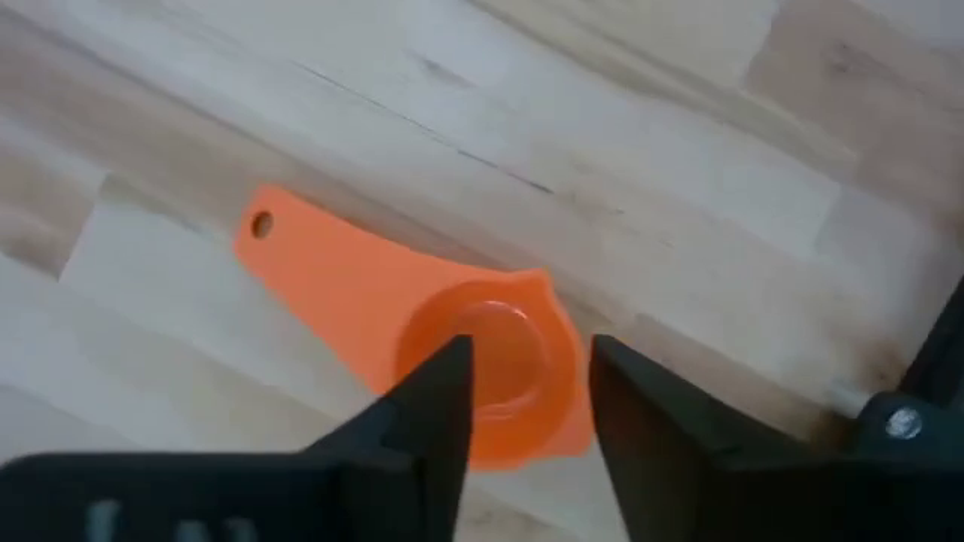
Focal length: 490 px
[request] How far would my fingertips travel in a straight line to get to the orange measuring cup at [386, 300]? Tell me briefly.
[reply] Roughly 0.063 m.
